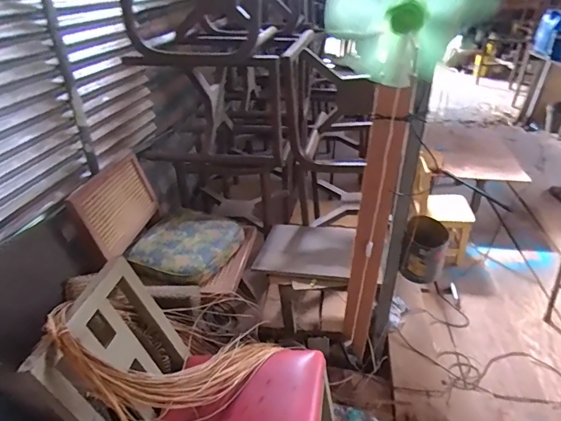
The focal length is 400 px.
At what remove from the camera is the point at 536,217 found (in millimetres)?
2487

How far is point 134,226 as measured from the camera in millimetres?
1699

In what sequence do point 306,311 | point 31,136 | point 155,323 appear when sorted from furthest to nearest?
point 306,311, point 31,136, point 155,323

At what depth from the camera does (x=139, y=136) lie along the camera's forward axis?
224.0 centimetres

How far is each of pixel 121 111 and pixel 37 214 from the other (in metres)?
0.71

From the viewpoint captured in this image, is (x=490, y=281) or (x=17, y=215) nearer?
(x=17, y=215)

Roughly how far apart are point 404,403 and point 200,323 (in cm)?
82.6

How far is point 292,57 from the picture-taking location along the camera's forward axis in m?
1.69

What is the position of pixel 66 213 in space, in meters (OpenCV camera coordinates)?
(-0.869, 0.011, 1.632)

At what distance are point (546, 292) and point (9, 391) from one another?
2.38 meters

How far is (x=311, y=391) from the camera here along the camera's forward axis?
116.0 cm

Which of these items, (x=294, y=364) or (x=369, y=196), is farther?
(x=369, y=196)

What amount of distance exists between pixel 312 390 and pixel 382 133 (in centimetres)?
79.4

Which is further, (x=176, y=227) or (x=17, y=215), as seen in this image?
(x=176, y=227)

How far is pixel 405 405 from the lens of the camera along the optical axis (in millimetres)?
1527

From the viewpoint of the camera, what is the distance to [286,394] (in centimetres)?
114.3

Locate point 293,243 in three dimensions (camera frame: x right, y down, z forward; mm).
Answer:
(59, 150, 1863)

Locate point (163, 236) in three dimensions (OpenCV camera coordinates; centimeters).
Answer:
(-49.5, 11.1, 170.9)

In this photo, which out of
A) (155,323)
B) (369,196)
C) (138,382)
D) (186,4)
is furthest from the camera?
(186,4)

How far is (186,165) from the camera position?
2.14m

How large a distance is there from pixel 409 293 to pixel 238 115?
1.52 metres

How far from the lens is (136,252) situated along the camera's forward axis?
1.66 m

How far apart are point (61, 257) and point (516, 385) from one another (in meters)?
1.87
